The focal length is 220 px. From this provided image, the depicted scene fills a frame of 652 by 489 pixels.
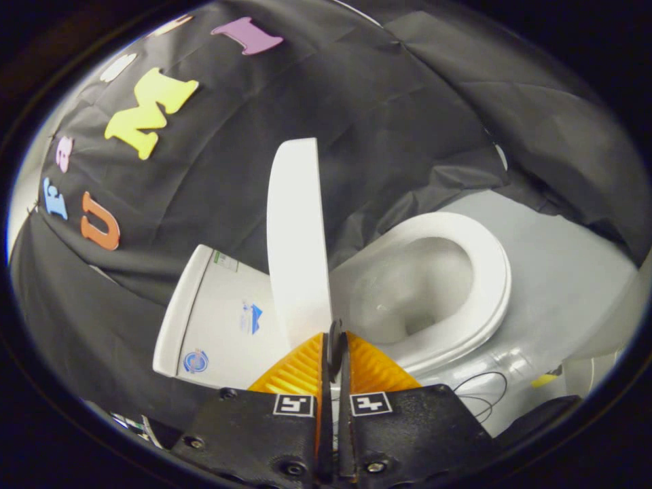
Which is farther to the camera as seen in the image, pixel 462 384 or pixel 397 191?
pixel 397 191

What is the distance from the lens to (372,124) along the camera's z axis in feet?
2.604

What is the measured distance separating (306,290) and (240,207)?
2.805ft

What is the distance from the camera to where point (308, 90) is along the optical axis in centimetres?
63.1

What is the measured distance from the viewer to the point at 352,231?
3.846 feet

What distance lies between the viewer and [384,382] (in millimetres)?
80

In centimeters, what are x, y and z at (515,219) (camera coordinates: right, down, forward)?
(73.1, -11.5, 60.2)

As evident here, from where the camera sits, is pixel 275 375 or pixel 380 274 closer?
pixel 275 375

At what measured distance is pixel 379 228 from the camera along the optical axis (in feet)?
3.766

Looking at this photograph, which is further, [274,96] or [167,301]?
[167,301]

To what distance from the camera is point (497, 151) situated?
0.657 metres

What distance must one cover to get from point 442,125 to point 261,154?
764 millimetres

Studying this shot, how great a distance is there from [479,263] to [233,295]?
50.3 centimetres

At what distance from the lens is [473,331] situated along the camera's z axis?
0.238 metres

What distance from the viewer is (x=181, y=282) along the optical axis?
1.201 ft

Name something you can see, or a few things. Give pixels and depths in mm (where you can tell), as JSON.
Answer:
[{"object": "tank", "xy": [214, 319], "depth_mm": 367}, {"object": "pale floor", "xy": [559, 272]}, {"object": "seat ring", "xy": [491, 286]}, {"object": "open bowl", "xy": [411, 286], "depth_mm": 526}, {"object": "white toilet lid", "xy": [295, 231], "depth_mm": 136}]

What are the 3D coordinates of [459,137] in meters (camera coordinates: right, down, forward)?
(0.570, -0.537, 0.702)

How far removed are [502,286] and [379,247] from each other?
0.286m
